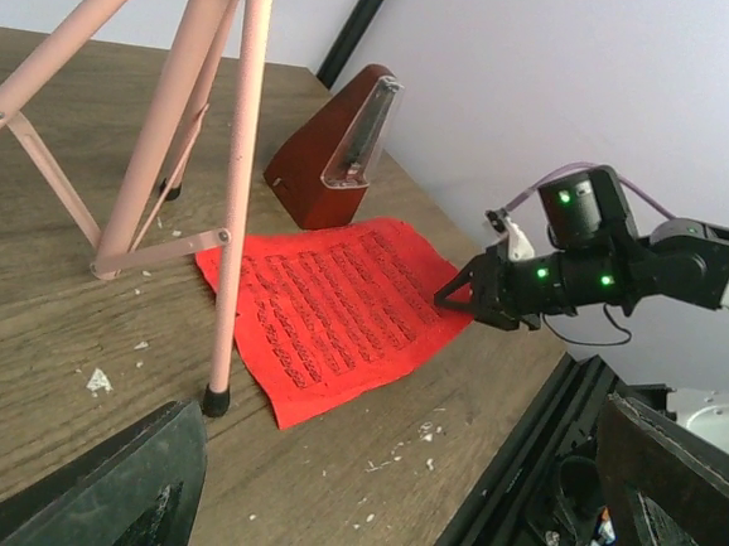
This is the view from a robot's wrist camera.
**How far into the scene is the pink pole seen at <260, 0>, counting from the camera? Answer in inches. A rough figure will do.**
I'd estimate 10 inches.

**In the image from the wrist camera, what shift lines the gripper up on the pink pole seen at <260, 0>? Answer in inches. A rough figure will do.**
Correction is 3 inches to the left and 3 inches up.

